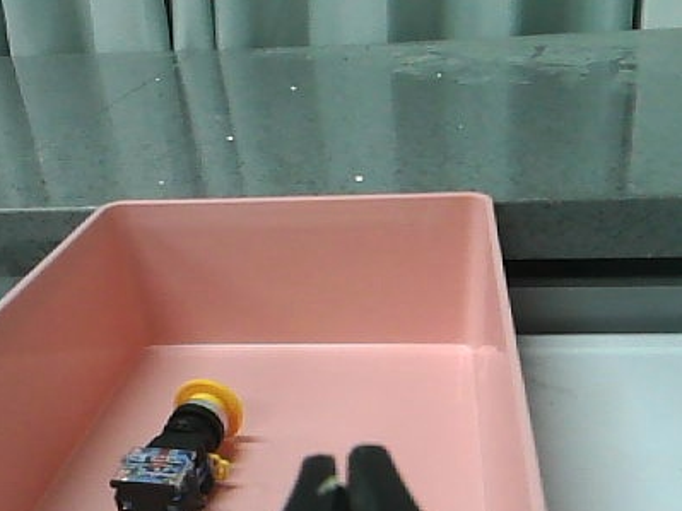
Report the point-to-point distance between point [547, 4] and the button seen at [178, 467]. A rough figure will do. Tell me briefly.
Answer:
Best guess: 87cm.
What's the depth to the button seen at [178, 467]? A rough figure will do. Tell me briefly.
Answer:
It's 38cm away.
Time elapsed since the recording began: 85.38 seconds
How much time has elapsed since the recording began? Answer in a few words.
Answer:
85.38 seconds
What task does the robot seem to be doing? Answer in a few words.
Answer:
picking an item from a bin
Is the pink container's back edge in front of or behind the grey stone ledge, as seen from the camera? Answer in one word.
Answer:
front
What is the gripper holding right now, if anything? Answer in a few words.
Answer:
nothing
Find the distance between point [166, 470] and the camera. A rough figure will do. Tell me briefly.
Answer:
About 38cm from the camera.
